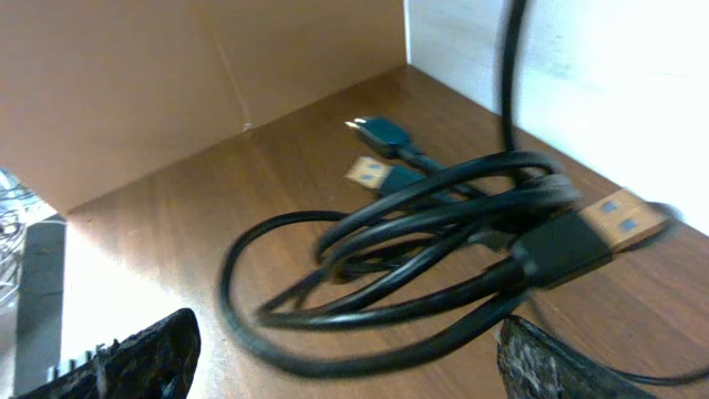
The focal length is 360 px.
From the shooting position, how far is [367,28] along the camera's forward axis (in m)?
0.799

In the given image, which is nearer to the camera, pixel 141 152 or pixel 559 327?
pixel 559 327

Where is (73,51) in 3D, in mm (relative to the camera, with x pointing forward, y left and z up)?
(561, 438, 232)

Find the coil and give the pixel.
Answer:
[421,248]

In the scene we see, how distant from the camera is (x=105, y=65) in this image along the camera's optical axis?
59.3cm

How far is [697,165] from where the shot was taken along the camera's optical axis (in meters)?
0.442

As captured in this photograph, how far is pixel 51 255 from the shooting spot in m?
1.885

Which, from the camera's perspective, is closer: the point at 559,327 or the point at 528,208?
the point at 528,208

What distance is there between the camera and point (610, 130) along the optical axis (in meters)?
0.518

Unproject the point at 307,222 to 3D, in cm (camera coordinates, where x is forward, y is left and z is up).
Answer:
(58.4, 7.1, -3.8)

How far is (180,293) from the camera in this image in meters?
0.528

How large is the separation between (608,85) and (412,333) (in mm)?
428

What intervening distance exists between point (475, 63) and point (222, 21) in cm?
48.1

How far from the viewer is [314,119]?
0.789 metres

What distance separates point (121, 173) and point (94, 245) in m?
0.158

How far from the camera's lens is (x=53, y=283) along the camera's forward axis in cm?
173.9

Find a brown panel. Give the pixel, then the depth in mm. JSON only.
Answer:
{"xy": [167, 79], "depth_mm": 653}

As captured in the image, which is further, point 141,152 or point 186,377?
point 141,152

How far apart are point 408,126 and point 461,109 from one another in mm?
119
